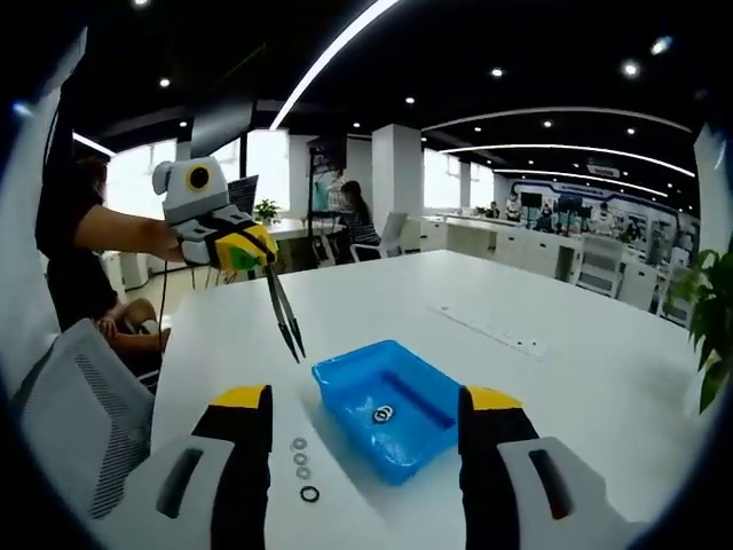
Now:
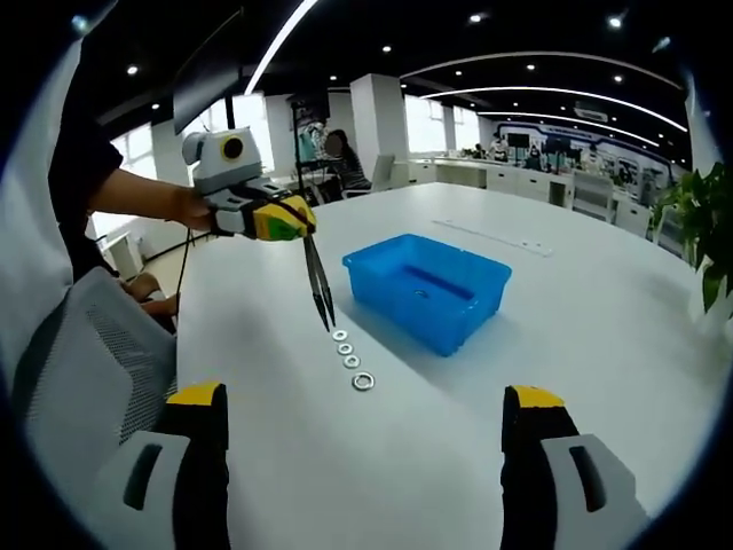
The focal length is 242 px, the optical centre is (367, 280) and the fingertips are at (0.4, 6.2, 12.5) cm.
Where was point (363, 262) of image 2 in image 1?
[335, 373]
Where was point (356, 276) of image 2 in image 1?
[323, 388]
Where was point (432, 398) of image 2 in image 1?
[373, 525]
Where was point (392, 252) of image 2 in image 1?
[370, 359]
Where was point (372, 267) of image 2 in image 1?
[344, 378]
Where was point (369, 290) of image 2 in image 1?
[334, 405]
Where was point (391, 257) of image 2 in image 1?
[368, 364]
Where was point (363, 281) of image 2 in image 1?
[329, 395]
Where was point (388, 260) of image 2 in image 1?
[365, 368]
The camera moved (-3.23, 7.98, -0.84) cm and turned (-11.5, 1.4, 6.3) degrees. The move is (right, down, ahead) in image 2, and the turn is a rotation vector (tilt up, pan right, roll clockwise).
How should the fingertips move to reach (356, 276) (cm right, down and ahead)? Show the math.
In image 1: (323, 388)
Lens distortion: too large to triangulate
Depth ≈ 28.0 cm
Right of the camera = (x − centre x) × depth / focal length = (356 − 367) × 28.0 / 242 = -1.3 cm
Down from the camera = (y − centre y) × depth / focal length = (276 − 280) × 28.0 / 242 = -0.5 cm
Offset = (right, down, depth) − fingertips = (-1.3, -0.5, 28.0) − (0.4, 6.2, 12.5) = (-1.7, -6.7, 15.5) cm
If I closed now, would that point be between the fingertips? no
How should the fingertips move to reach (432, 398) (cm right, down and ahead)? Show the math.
In image 1: (373, 525)
Lens distortion: significant, but it mostly cancels in the depth
Corrected for the turn = (373, 525) rotated by (11.5, -1.4, -6.3) degrees = (387, 441)
Shift in x = 387 − 432 = -45 px
Pixels from centre = 387 − 367 = 20 px
Depth = (focal length × move right − pixels from centre × move ahead) / shift = (242 × (-3.23) − 20 × (-0.84)) / (-45) = (-781.66 − (-16.8)) / (-45) = -764.86 / (-45) = 17.0 cm
Right of the camera ≈ 5.1 cm
Down from the camera ≈ 9.3 cm
Offset = (right, down, depth) − fingertips = (5.1, 9.3, 17.0) − (0.4, 6.2, 12.5) = (4.7, 3.1, 4.5) cm
If I closed now, would that point be between the fingertips? no
